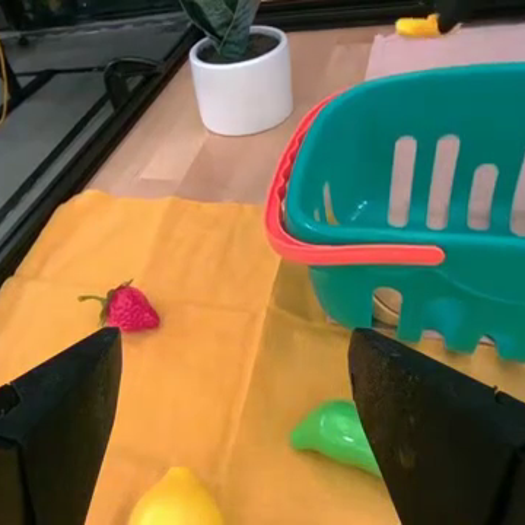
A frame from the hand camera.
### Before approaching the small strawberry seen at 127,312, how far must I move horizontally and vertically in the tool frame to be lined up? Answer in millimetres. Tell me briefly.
Go 54 millimetres to the left and 76 millimetres down.

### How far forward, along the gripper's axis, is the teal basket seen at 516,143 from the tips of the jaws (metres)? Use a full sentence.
The teal basket seen at 516,143 lies ahead of the gripper tips, along the gripper axis, by 0.205 metres.

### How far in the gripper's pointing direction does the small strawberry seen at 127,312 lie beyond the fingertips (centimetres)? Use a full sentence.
The approach depth from the fingertips to the small strawberry seen at 127,312 is about 18.0 centimetres.

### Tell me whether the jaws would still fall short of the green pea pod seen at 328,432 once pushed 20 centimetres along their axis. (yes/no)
No

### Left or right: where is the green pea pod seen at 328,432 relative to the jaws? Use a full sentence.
To grasp the green pea pod seen at 328,432, the jaws have to slide right.

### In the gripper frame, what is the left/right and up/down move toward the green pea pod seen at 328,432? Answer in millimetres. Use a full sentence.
It's 52 millimetres to the right and 93 millimetres down in the gripper's frame.

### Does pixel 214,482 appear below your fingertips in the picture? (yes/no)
Yes.

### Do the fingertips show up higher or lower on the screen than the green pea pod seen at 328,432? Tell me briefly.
The fingertips are higher in the image.

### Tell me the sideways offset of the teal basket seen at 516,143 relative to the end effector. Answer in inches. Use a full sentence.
Lining my fingers up with the teal basket seen at 516,143 takes a sideways move of 7.5 inches to the right.

